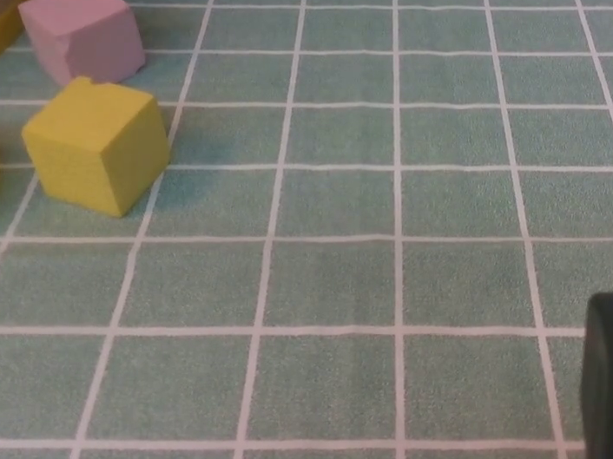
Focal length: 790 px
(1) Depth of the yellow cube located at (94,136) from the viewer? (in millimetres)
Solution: ~288 millimetres
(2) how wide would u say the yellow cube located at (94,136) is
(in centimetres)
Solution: ~5.4 centimetres
